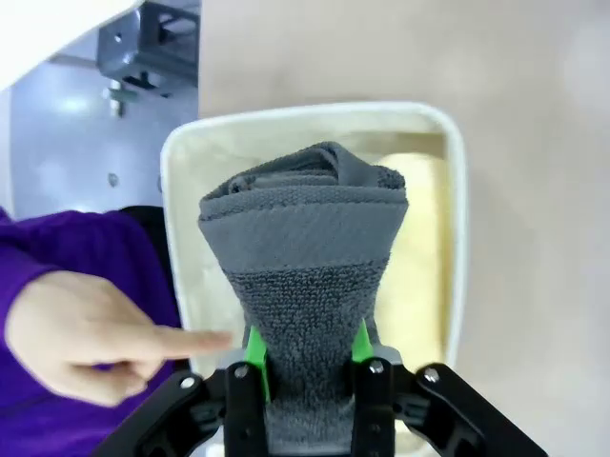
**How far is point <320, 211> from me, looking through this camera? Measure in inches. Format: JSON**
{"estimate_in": 3.9}

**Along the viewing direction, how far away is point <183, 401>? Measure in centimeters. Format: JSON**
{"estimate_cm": 8.9}

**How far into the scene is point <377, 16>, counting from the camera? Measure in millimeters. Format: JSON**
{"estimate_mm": 297}

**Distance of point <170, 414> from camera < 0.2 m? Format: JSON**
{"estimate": true}

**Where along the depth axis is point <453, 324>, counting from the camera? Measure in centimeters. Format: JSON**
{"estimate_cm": 21.2}

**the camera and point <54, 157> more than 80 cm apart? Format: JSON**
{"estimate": true}

